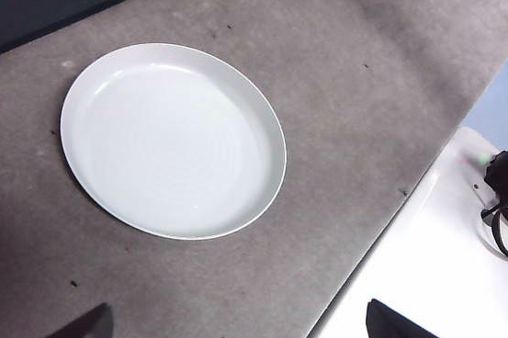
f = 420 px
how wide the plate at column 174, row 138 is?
Somewhere near 187 mm.
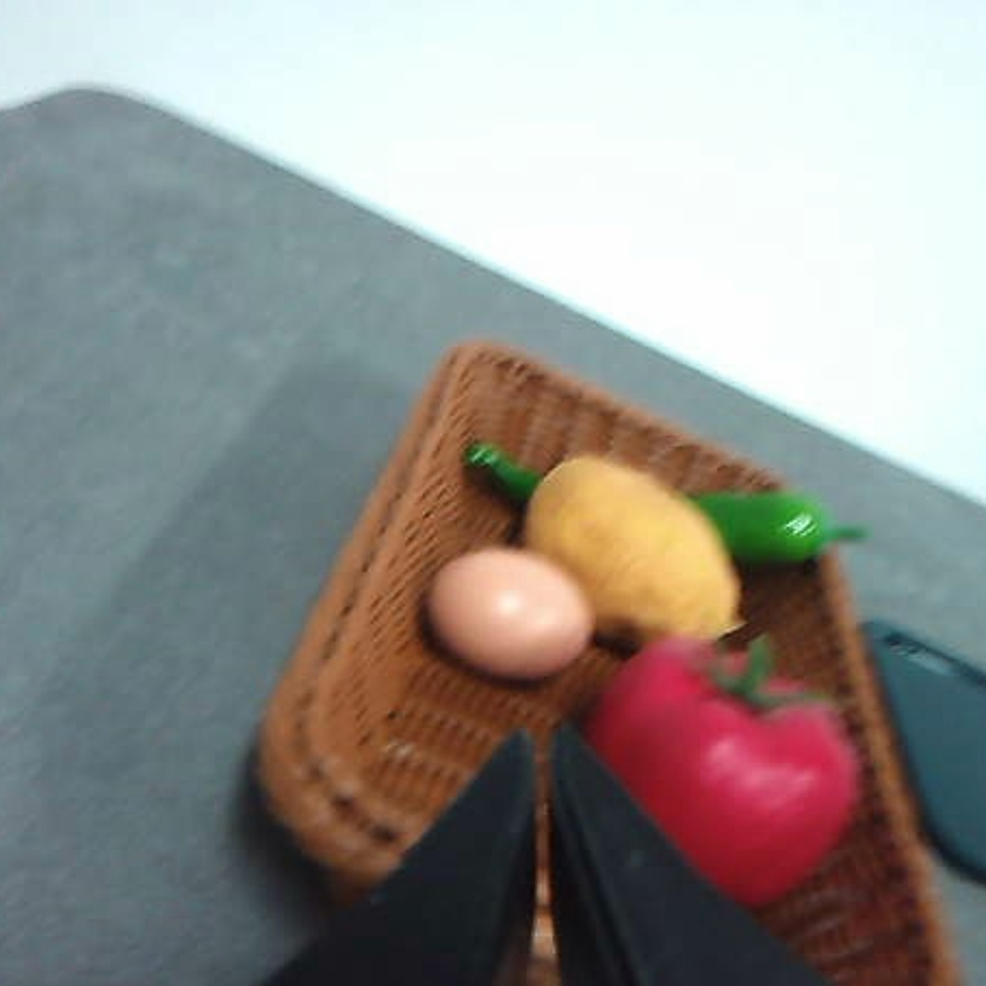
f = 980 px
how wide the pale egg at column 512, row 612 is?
Somewhere near 59 mm.
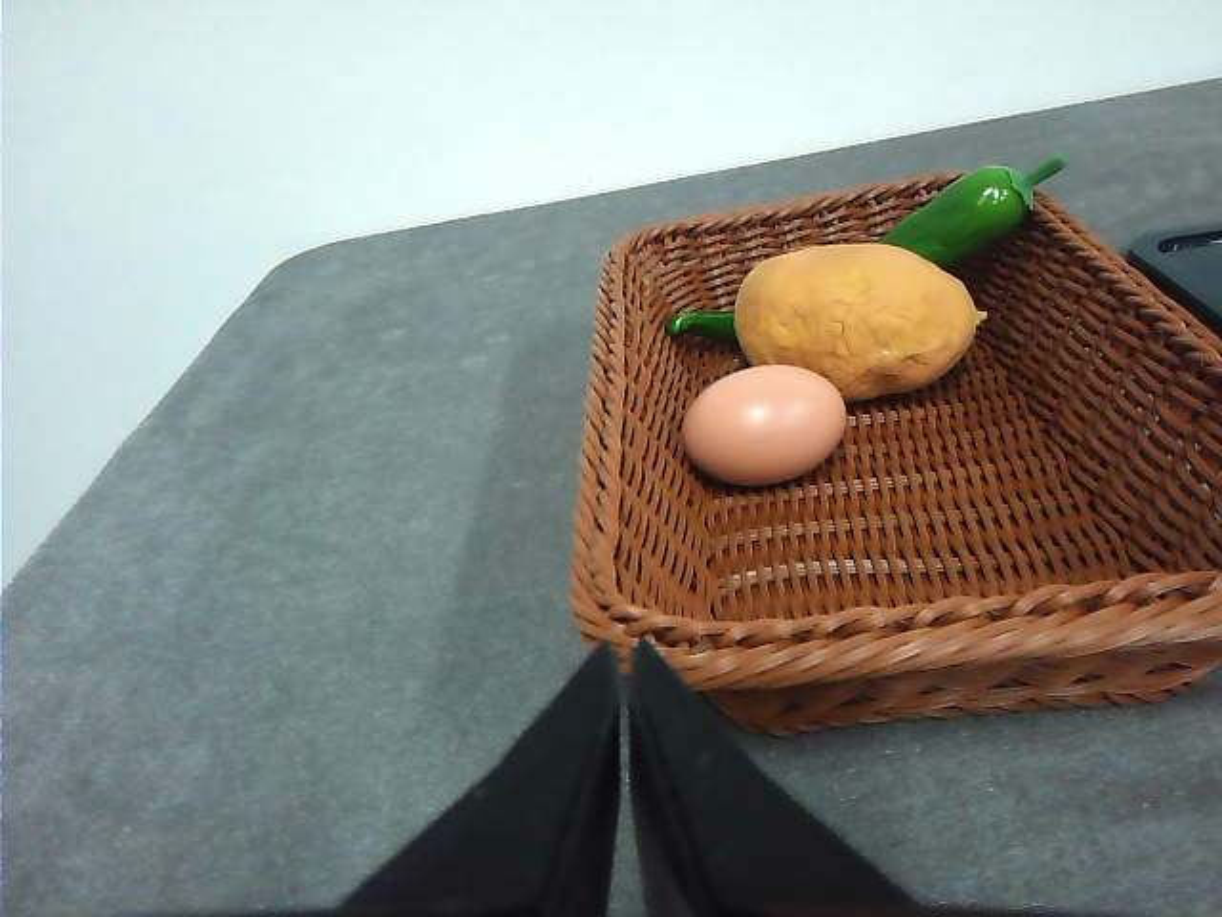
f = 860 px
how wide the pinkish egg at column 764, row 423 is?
Somewhere near 58 mm.
